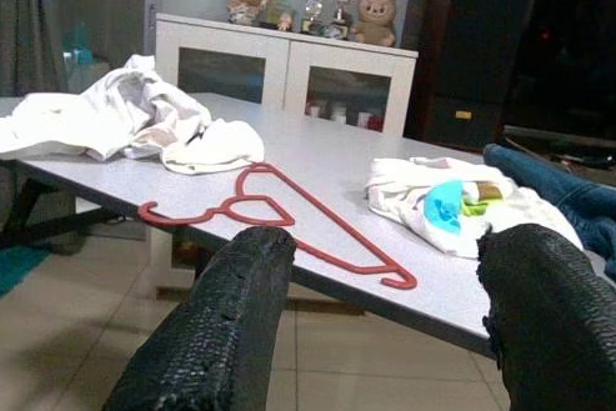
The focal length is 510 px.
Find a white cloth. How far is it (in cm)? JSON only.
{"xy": [400, 184], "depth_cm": 60.3}
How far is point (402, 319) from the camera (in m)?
0.39
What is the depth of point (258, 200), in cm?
57.6
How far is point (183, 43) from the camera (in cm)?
146.8
